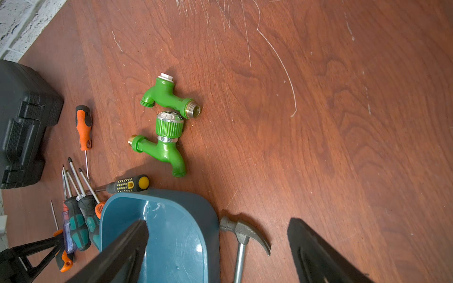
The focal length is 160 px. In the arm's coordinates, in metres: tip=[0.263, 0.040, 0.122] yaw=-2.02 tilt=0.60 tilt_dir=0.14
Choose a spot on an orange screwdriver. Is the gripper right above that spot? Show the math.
Orange screwdriver: pixel (84, 122)
Where the gripper would land: (253, 185)
Error right in the image: about -0.327 m
Error up in the image: about 0.087 m
Image right, in the arm's axes = (cos(yaw), sin(yaw)) = (cos(-2.02), sin(-2.02)) = (-0.434, -0.901)
Image up, in the arm's axes = (-sin(yaw), cos(yaw)) = (0.901, -0.434)
Move = error right * image right + error up * image up = -0.327 * (-0.434, -0.901) + 0.087 * (0.901, -0.434) = (0.220, 0.257) m
Target = tip + move = (0.263, 0.040) + (0.220, 0.257) = (0.483, 0.297) m
Distance to move = sqrt(0.220^2 + 0.257^2) = 0.338 m
Lined up (within 0.02 m)? 0.338 >= 0.02, so no
